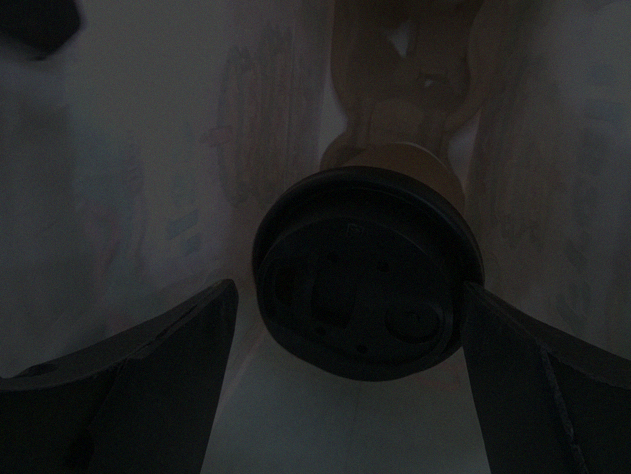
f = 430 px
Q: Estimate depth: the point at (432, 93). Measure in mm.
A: 279 mm
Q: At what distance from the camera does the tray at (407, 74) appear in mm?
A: 281 mm
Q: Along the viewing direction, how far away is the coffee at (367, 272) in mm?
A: 142 mm
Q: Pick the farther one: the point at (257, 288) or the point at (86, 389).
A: the point at (257, 288)
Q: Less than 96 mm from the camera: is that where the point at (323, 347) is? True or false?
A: false
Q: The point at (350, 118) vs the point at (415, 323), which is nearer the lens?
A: the point at (415, 323)
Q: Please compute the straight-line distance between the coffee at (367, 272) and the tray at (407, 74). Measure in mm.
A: 189 mm
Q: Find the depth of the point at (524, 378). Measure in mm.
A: 90 mm
